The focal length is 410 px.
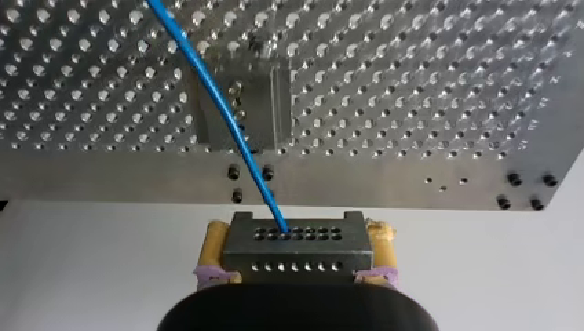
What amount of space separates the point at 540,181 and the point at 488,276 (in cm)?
17.7

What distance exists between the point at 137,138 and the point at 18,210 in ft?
1.130

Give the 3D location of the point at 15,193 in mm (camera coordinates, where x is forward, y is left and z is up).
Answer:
(382, 255, -15)

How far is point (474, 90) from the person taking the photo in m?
0.299

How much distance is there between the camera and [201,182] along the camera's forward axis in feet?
1.194

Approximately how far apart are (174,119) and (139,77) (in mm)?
39

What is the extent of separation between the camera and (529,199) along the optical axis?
14.38 inches

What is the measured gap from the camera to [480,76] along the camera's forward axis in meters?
0.289

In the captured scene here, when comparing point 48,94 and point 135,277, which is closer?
point 48,94

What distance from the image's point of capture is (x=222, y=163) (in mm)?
347

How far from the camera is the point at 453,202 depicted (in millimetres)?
371

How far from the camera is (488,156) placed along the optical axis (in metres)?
0.338

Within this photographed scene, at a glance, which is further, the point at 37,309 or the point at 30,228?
the point at 30,228

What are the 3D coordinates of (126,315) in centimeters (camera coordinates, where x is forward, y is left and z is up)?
(50.6, 20.4, -16.7)

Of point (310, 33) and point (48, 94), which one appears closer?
point (310, 33)

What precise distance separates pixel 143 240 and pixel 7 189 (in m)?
0.182

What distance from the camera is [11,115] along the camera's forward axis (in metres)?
0.323

